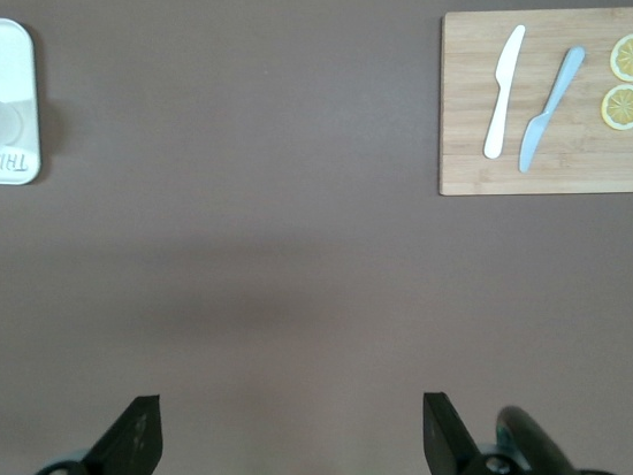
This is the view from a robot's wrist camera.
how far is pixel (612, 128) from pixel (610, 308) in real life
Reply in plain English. I'd say 25.8cm.
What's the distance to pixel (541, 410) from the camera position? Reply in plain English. Close to 66.5cm.
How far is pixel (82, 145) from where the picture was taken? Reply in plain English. About 62.7cm from the camera.
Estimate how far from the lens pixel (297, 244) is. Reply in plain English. The depth is 63.9cm.
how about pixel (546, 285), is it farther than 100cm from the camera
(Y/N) N
